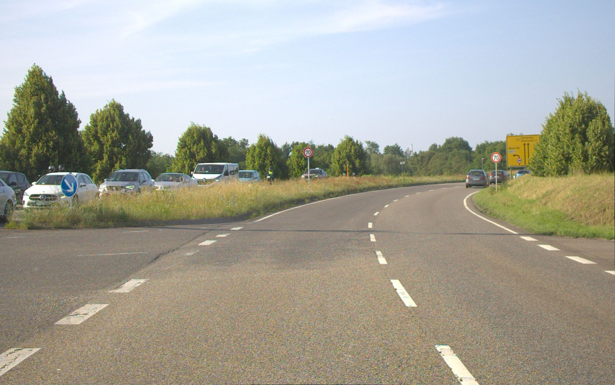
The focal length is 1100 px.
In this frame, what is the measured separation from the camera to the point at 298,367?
8.60 metres

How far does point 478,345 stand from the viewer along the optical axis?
985 cm

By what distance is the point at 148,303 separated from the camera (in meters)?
12.3

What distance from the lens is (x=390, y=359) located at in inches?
356

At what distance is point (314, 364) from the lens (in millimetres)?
8752

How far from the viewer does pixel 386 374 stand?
841cm

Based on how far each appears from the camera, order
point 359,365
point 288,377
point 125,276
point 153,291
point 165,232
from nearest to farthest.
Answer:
1. point 288,377
2. point 359,365
3. point 153,291
4. point 125,276
5. point 165,232

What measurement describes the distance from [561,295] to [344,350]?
17.8 ft

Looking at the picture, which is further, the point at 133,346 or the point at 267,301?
the point at 267,301

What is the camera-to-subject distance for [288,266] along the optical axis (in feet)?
57.6

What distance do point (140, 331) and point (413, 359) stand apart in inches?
111

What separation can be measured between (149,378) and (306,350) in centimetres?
171

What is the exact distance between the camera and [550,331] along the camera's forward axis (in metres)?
10.8

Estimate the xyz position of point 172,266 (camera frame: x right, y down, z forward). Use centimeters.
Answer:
(-212, 124, 1755)

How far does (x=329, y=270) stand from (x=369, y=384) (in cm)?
913

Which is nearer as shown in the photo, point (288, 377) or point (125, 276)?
point (288, 377)

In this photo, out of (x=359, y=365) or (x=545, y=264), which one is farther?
(x=545, y=264)

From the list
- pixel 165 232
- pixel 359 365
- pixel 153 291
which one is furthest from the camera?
pixel 165 232

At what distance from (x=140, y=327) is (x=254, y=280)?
4.67m

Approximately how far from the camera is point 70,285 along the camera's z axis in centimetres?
1447

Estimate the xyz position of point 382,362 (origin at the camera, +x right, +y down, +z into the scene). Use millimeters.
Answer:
(617, 1381, 8809)

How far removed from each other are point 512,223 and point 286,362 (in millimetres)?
25295

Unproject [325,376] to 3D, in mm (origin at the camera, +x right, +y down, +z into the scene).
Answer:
(149, 1397, 8249)
